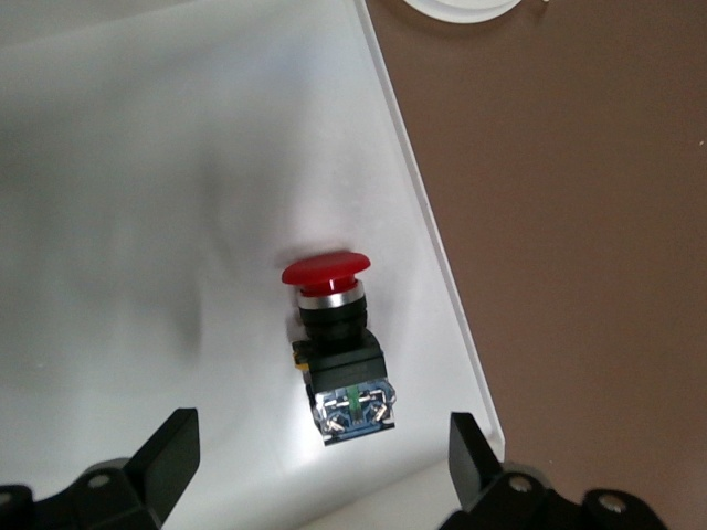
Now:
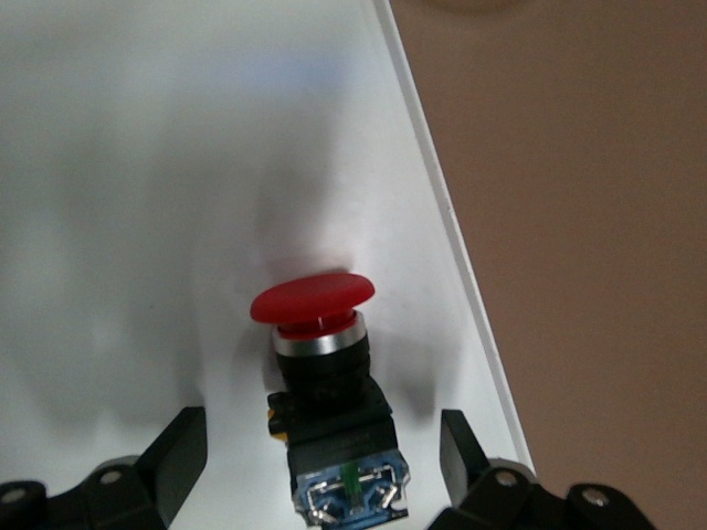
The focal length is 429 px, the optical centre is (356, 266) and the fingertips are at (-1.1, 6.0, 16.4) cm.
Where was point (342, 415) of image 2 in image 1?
[347, 352]
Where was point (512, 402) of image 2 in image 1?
[475, 351]
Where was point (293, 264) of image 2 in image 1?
[310, 245]
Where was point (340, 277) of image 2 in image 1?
[345, 255]
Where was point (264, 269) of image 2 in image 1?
[288, 249]
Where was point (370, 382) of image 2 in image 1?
[367, 331]
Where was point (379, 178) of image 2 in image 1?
[374, 182]
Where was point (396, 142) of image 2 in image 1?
[386, 155]
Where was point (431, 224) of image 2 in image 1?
[413, 216]
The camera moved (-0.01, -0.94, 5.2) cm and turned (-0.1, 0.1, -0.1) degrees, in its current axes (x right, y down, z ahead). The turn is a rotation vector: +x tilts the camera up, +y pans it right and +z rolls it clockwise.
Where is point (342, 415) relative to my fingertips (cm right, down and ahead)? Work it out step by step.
Match in image 1: (347, 352)
Lens distortion: small
Without the rotation = (347, 352) rotated by (0.1, -0.1, 0.1) degrees = (346, 351)
Shift in y = 351 - 415 = -64 px
Pixels from centre = 351 - 266 = 85 px
Depth = (focal length * move down - pixels from centre * move ahead) / shift = (429 * (-0.94) - 85 * 5.2) / (-64) = (-403.26 - 442) / (-64) = -845.26 / (-64) = 13.2 cm
Right of the camera = (x - centre x) * depth / focal length = (342 - 356) * 13.2 / 429 = -0.4 cm
Down from the camera = (y - centre y) * depth / focal length = (415 - 266) * 13.2 / 429 = 4.6 cm
From the fingertips = (right, down, depth) - fingertips = (-0.4, 4.6, 13.2) - (-1.1, 6.0, 16.4) = (0.7, -1.4, -3.2) cm
Between the fingers? maybe
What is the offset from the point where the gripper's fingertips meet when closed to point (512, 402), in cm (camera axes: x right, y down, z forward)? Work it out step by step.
Match in image 1: (475, 351)
Lens distortion: small
Without the rotation = (475, 351) rotated by (0.1, -0.1, 0.1) degrees = (474, 350)
Shift in y = 350 - 402 = -52 px
Pixels from centre = 350 - 266 = 84 px
Depth = (focal length * move down - pixels from centre * move ahead) / shift = (429 * (-0.94) - 84 * 5.2) / (-52) = (-403.26 - 436.8) / (-52) = -840.06 / (-52) = 16.2 cm
Right of the camera = (x - centre x) * depth / focal length = (512 - 356) * 16.2 / 429 = 5.9 cm
Down from the camera = (y - centre y) * depth / focal length = (402 - 266) * 16.2 / 429 = 5.1 cm
From the fingertips = (right, down, depth) - fingertips = (5.9, 5.1, 16.2) - (-1.1, 6.0, 16.4) = (7.0, -0.9, -0.2) cm
Between the fingers? no
